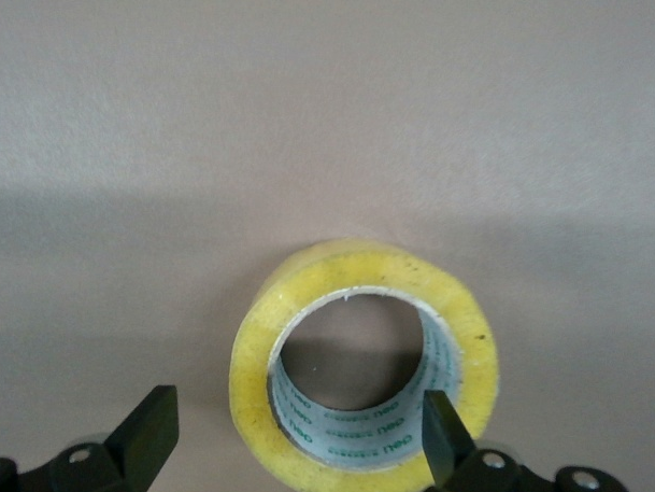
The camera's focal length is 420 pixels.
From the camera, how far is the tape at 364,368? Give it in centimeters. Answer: 21.3 centimeters.
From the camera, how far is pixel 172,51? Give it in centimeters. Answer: 19.2 centimeters.
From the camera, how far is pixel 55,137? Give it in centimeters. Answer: 19.3 centimeters.
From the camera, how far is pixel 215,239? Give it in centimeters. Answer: 20.3 centimeters.
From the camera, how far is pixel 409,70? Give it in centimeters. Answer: 19.9 centimeters.
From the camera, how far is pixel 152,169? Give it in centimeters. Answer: 19.7 centimeters.
